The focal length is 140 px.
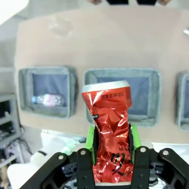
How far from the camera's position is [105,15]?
0.564m

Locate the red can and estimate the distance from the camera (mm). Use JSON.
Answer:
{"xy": [111, 130], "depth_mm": 139}

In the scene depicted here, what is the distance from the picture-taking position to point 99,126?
0.461 feet

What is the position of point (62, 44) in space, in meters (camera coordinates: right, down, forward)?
(-0.152, -0.233, 0.642)

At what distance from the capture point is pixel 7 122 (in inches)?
71.79

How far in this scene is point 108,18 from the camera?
0.563 m

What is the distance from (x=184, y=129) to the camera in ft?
1.534

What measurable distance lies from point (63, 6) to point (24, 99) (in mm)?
1397

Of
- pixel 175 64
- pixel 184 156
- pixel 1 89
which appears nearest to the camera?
pixel 175 64

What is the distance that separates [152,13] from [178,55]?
20.9 centimetres

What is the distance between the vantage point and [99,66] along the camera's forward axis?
1.993ft

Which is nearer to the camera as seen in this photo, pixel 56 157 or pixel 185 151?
pixel 56 157

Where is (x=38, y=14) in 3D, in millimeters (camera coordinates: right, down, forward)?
(-779, -1082, 1661)

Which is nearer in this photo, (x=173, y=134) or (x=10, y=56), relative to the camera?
(x=173, y=134)

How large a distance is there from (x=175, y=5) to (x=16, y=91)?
7.562 feet

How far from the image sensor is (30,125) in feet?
2.539

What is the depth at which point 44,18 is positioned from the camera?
0.650 m

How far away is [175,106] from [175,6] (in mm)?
1283
